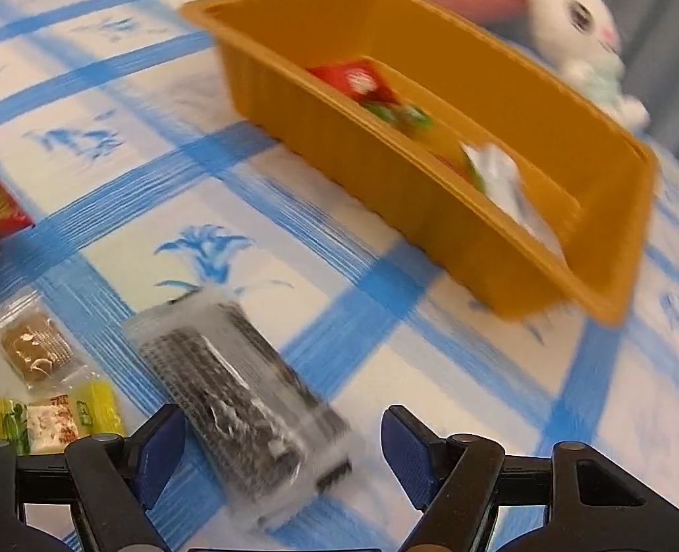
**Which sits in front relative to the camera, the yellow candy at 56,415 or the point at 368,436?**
yellow candy at 56,415

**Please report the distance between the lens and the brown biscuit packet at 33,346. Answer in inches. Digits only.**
5.8

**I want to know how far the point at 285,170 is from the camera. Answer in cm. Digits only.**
26.4

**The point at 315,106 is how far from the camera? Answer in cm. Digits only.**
22.9

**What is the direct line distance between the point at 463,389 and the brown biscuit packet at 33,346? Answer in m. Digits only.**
0.175

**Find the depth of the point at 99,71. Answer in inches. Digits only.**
11.0

